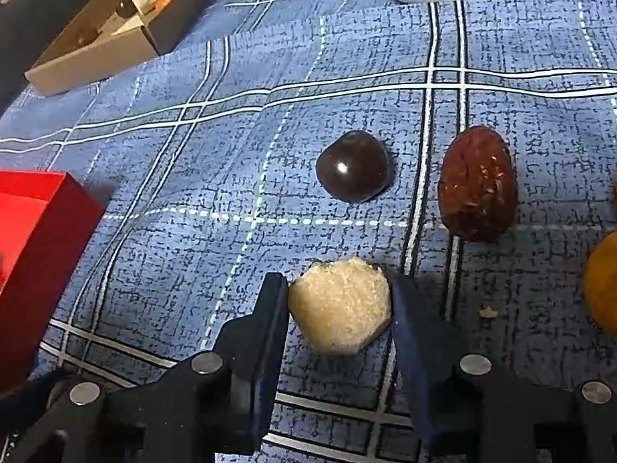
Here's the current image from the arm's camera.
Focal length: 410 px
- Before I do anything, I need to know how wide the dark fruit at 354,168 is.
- 2.8 cm
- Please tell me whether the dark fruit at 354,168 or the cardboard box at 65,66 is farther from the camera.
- the cardboard box
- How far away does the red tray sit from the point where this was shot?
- 17.0 cm
